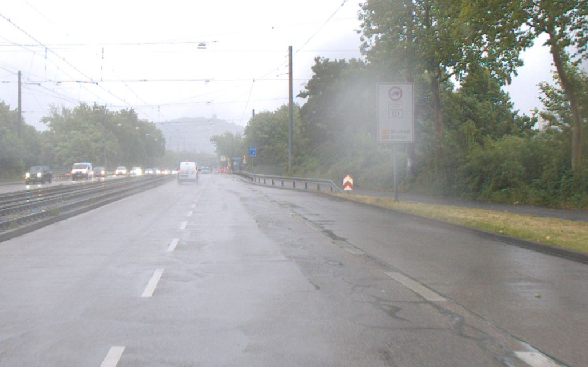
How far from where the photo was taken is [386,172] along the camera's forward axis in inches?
2145

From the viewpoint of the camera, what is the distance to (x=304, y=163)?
79.6 metres

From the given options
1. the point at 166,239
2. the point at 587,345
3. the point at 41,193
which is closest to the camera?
the point at 587,345

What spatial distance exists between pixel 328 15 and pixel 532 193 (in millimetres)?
10582

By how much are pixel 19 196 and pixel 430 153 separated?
22.2m

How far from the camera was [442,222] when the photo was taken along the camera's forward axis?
2604cm

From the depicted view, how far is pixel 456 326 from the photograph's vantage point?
935cm

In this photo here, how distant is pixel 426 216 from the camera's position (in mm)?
27977

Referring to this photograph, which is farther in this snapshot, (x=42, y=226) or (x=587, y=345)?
(x=42, y=226)

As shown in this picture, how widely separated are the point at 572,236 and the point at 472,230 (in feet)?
13.0

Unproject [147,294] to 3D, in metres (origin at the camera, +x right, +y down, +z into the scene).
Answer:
(-1.78, 1.28, 11.18)

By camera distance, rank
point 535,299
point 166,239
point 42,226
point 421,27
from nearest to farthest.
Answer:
point 535,299, point 166,239, point 42,226, point 421,27

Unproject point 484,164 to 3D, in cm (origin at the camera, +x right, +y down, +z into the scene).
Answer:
(844, -79, 4160)

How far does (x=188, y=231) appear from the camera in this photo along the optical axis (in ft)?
72.0

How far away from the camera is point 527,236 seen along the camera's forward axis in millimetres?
19653

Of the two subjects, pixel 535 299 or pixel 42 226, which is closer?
pixel 535 299

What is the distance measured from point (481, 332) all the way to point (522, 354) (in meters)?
0.95

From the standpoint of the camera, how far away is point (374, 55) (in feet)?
137

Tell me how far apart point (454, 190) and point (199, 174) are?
35.0m

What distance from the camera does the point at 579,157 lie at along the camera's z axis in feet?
114

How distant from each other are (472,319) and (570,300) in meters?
2.21

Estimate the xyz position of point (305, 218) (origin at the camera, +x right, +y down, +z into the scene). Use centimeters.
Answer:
(33, 99, 2743)

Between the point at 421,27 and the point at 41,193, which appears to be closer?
the point at 421,27
